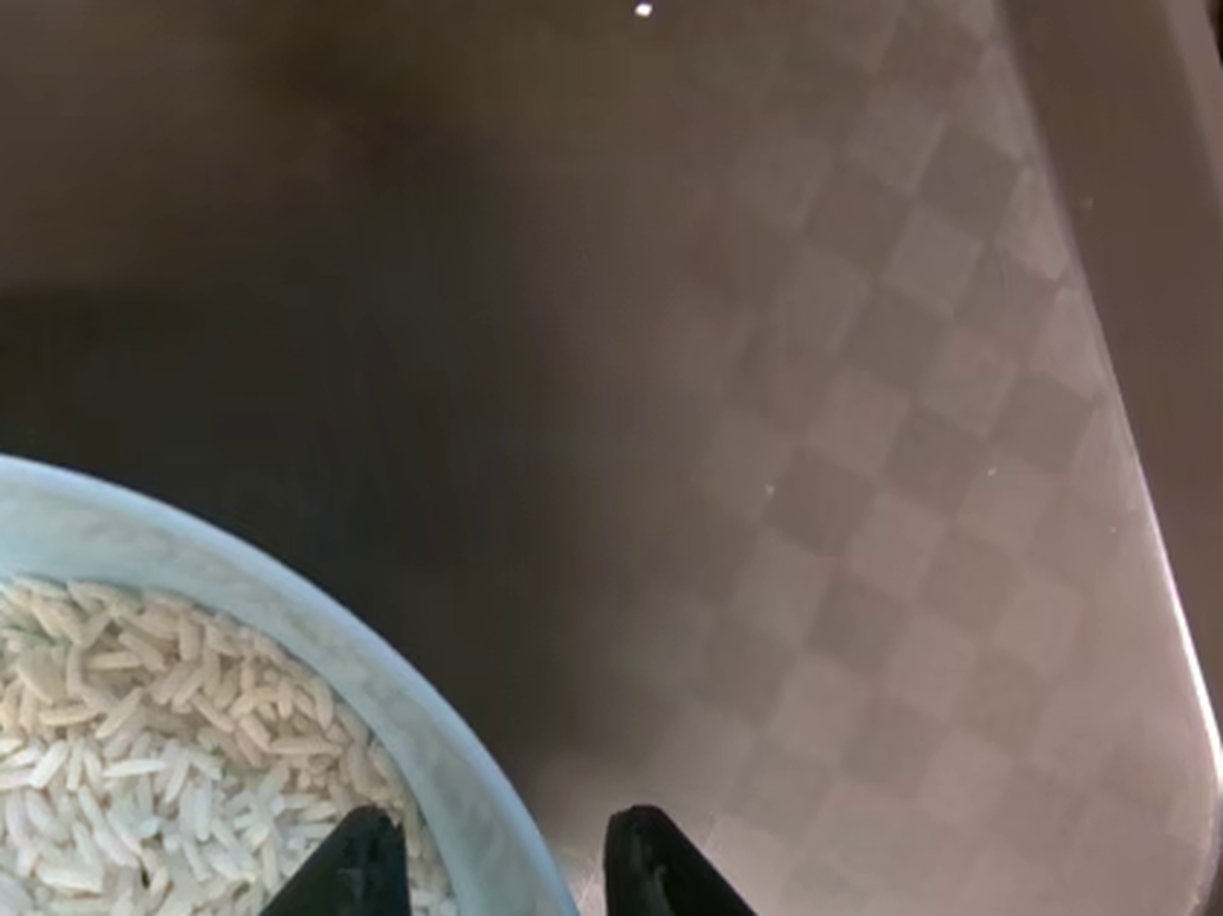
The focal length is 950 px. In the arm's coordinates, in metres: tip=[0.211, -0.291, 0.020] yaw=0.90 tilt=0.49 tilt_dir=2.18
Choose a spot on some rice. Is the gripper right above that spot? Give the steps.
Rice: at (68, 769)
Going straight down, the gripper lands at: (470, 817)
Gap right in the image ~ -0.045 m
Gap up in the image ~ 0.007 m
Image right, in the arm's axes = (cos(yaw), sin(yaw)) = (cos(0.90), sin(0.90)) = (0.622, 0.783)
Image up, in the arm's axes = (-sin(yaw), cos(yaw)) = (-0.783, 0.622)
Move = gap right * image right + gap up * image up = -0.045 * (0.622, 0.783) + 0.007 * (-0.783, 0.622) = (-0.033, -0.031) m
Target = tip + move = (0.211, -0.291) + (-0.033, -0.031) = (0.178, -0.322) m
Distance to move = sqrt((-0.033)**2 + (-0.031)**2) = 0.045 m
Lined up (within 0.02 m)? 0.045 >= 0.02, so no
